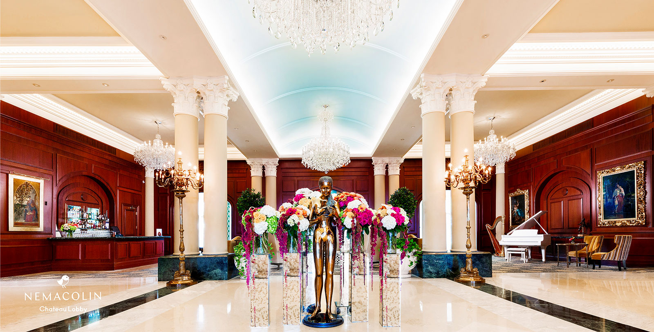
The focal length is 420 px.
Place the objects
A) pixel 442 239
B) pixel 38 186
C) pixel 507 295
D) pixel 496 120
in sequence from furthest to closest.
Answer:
pixel 496 120
pixel 38 186
pixel 442 239
pixel 507 295

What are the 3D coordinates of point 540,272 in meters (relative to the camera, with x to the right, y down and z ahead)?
(4.74, 2.37, 9.39)

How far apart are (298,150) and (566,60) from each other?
11.2 meters

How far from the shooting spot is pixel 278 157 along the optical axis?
1708cm

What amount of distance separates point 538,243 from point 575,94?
4.30 m

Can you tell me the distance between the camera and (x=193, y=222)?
805 cm

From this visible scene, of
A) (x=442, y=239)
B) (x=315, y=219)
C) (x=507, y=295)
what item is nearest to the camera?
(x=315, y=219)

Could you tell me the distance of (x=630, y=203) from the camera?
10453 mm

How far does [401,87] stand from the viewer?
9.92 meters

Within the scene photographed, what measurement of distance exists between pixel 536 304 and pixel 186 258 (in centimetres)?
572

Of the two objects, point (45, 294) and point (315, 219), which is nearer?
point (315, 219)

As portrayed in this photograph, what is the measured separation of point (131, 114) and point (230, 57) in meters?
5.62

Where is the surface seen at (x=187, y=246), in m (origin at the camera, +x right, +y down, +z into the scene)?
(-2.64, 1.51, 7.99)

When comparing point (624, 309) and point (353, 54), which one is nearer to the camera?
point (624, 309)

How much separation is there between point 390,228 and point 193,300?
3075 millimetres

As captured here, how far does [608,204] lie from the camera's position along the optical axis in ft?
36.8

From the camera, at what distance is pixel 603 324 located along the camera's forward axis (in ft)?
13.6

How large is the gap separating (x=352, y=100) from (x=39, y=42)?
7.56 metres

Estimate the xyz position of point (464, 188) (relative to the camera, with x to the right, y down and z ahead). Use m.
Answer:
(2.40, 0.39, 7.39)

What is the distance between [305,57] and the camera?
938 centimetres

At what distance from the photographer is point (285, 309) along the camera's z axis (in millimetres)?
4125

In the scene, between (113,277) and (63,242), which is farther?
(63,242)

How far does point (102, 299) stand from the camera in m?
5.95
